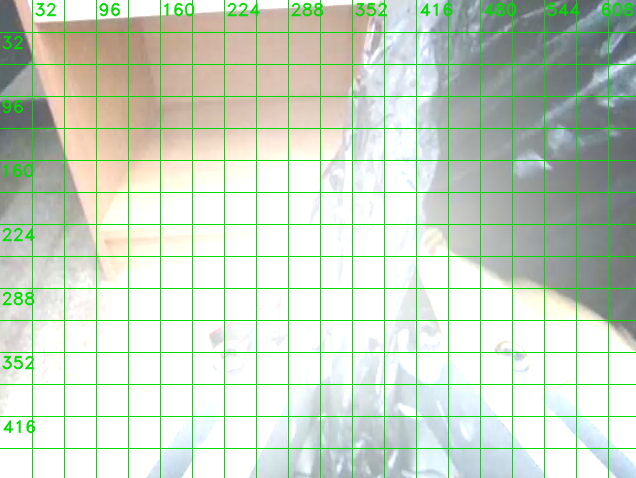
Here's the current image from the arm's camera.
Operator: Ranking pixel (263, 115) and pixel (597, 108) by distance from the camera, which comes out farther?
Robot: Pixel (263, 115).
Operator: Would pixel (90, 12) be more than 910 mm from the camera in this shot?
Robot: No.
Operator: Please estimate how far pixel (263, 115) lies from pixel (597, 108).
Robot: 628 mm.
